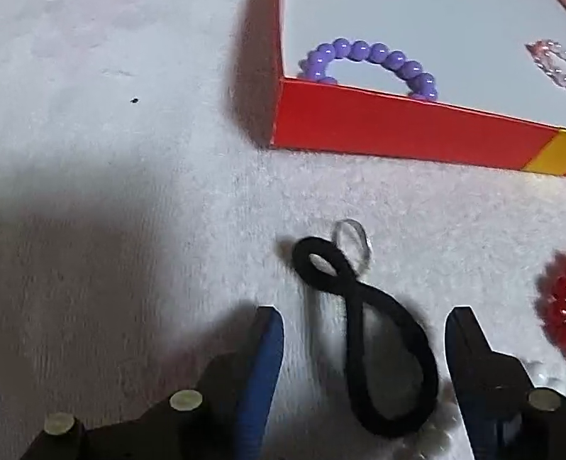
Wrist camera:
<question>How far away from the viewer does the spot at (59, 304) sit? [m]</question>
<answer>About 0.12 meters.</answer>
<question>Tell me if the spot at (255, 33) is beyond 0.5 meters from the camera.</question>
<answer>No.</answer>
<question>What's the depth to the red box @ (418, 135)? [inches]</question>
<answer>6 inches, roughly.</answer>
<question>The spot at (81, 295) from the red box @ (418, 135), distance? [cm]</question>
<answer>My estimate is 13 centimeters.</answer>
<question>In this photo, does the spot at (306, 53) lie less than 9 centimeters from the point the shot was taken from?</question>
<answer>No.</answer>
